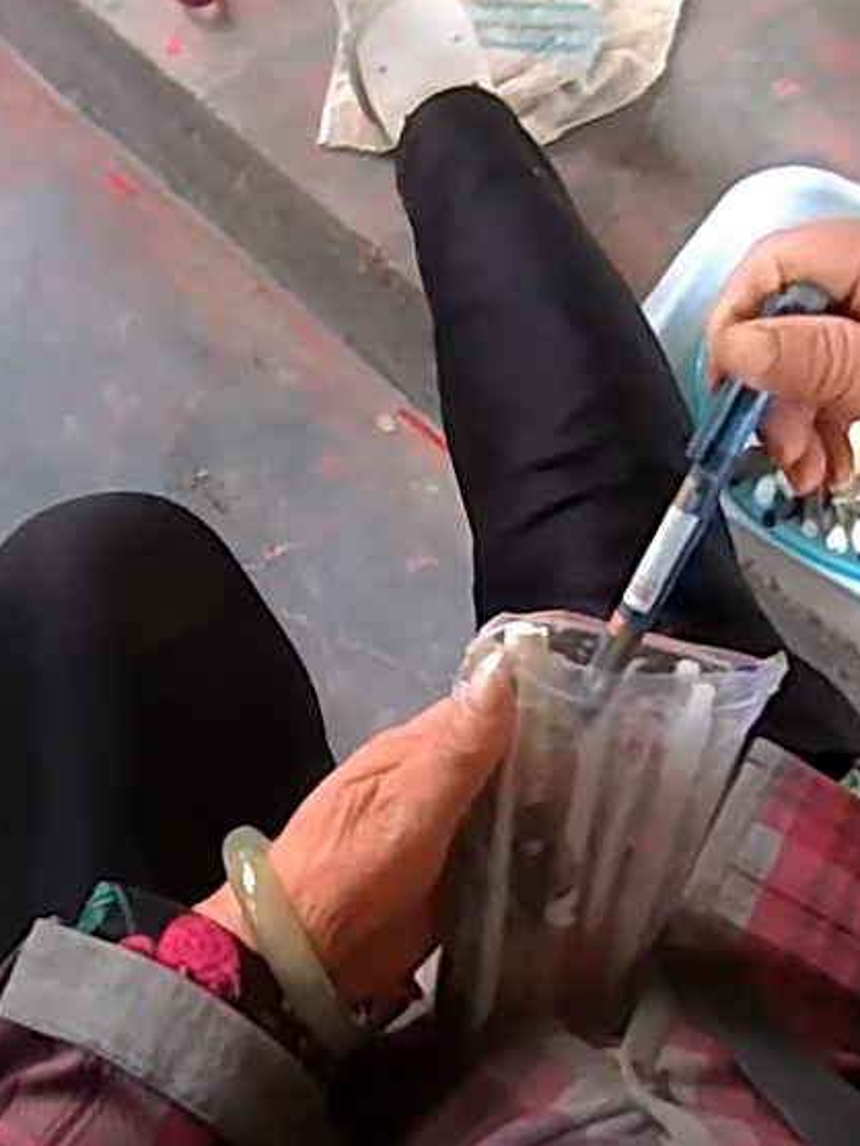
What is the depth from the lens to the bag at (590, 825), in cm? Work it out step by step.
Edges: (598, 619), (598, 1038)
Actual span across the view: about 13.8 cm
Apparent span = 1038 - 619 = 419 px
Focal length: about 1170 px
Distance from the camera = focal length * actual span / apparent span = 1170 * 13.8 / 419 = 38.5 cm
